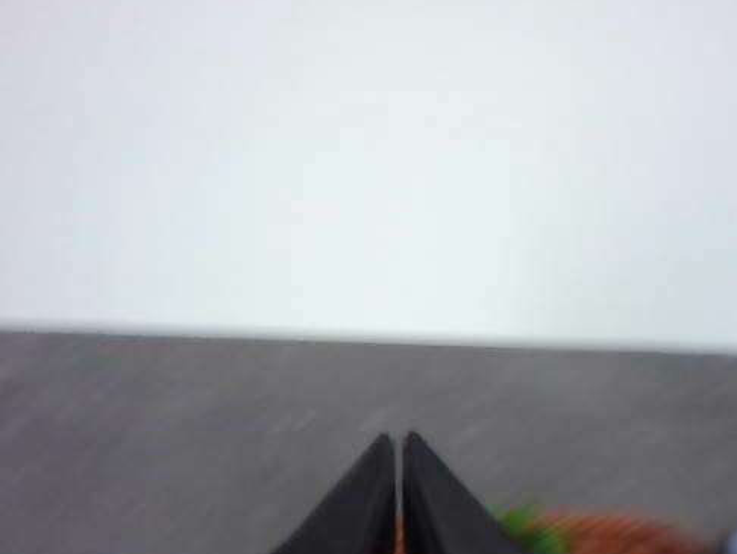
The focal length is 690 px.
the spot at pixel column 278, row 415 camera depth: 649 mm
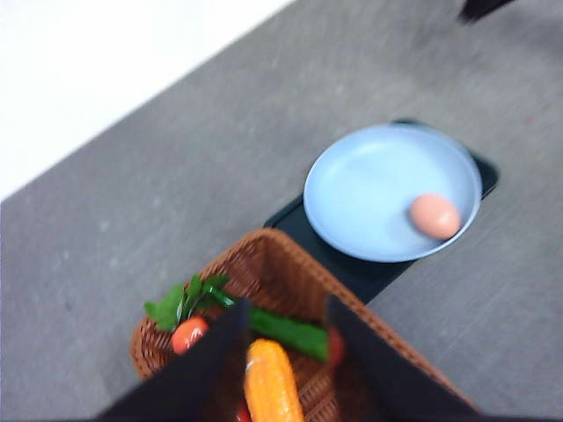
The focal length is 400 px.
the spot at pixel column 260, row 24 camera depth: 820 mm
